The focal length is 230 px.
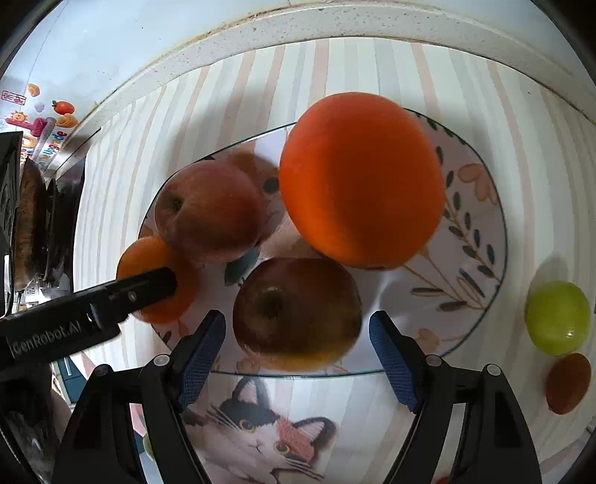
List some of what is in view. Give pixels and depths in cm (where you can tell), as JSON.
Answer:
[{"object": "brown fruit", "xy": [568, 383]}, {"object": "dark red apple", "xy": [298, 312], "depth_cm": 9.0}, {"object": "patterned plate", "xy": [465, 208], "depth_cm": 11.1}]

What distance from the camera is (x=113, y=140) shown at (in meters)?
0.253

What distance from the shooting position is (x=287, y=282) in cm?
9.6

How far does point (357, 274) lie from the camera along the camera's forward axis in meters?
0.138

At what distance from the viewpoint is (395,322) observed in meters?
0.127

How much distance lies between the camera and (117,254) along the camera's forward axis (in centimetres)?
22.6

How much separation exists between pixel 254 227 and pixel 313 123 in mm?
66

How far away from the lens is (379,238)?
79mm

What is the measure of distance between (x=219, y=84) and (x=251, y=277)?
21.9 centimetres

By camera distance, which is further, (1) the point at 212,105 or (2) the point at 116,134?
(2) the point at 116,134

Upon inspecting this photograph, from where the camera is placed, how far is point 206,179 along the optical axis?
0.107 m

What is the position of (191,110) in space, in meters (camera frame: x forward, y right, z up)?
(0.198, -0.115, 0.156)

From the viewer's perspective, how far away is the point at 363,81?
0.478 ft

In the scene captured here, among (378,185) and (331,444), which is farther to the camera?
(331,444)

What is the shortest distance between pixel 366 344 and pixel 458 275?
0.070 meters

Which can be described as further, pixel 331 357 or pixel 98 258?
pixel 98 258

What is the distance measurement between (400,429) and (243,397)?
134mm

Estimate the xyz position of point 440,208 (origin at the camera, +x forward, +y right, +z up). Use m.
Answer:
(0.080, 0.059, 0.018)
